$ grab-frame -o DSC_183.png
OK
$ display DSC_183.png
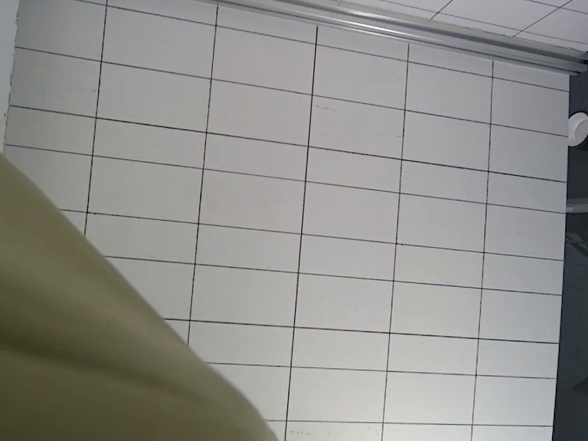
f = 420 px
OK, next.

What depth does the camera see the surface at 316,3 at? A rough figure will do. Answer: Approx. 68cm
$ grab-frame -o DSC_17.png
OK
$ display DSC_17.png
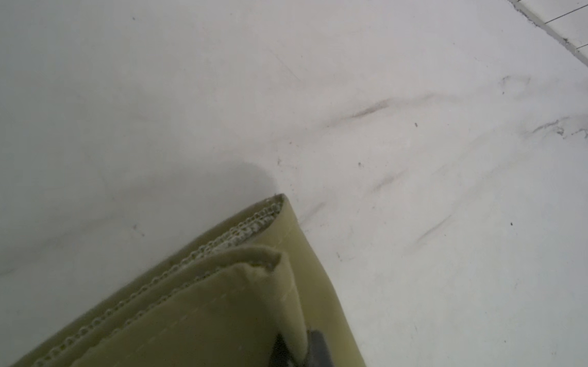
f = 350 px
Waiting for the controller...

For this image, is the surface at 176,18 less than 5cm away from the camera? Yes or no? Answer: No
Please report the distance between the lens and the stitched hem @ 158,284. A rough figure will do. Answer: Approx. 11cm
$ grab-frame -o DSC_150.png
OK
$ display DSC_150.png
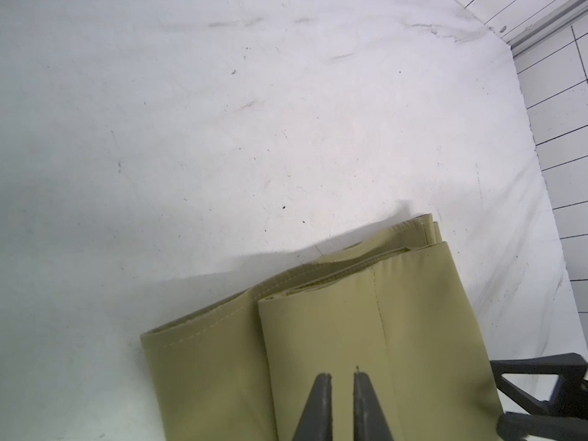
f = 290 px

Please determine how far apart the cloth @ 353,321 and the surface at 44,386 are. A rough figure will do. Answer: Approx. 14cm
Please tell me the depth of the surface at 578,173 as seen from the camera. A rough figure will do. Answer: Approx. 48cm
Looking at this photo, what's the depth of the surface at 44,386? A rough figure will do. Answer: Approx. 13cm
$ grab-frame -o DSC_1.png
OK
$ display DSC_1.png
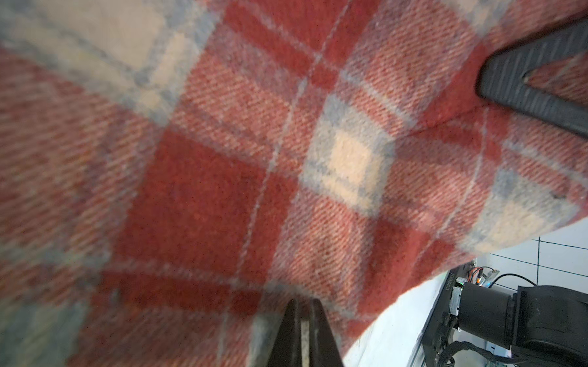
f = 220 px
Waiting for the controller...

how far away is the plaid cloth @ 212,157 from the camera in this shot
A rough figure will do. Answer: Approx. 7cm
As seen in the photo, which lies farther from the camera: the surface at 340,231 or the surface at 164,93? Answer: The surface at 340,231
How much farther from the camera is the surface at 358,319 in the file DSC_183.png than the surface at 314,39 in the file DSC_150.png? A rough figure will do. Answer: 48cm
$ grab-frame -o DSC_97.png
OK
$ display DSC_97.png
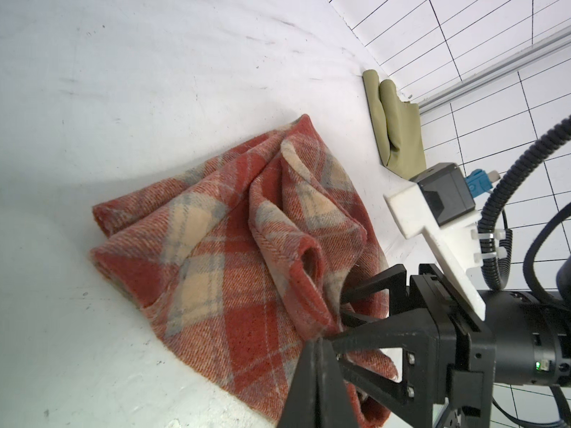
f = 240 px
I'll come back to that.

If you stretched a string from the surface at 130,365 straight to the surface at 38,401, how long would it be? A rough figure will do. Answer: Approx. 3cm
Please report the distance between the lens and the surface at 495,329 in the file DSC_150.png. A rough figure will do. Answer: Approx. 28cm
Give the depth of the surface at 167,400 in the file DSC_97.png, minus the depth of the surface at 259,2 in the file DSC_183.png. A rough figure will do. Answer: -51cm
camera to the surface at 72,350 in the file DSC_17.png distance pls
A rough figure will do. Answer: Approx. 10cm
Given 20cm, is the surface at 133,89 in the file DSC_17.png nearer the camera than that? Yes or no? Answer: Yes
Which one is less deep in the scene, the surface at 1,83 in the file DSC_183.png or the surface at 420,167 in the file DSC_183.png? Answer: The surface at 1,83 in the file DSC_183.png
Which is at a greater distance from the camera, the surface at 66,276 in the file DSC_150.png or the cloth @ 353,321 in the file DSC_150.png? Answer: The cloth @ 353,321 in the file DSC_150.png
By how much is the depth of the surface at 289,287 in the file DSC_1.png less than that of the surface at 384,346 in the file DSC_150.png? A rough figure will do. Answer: 10cm
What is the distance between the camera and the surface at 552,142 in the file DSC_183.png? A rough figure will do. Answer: Approx. 80cm
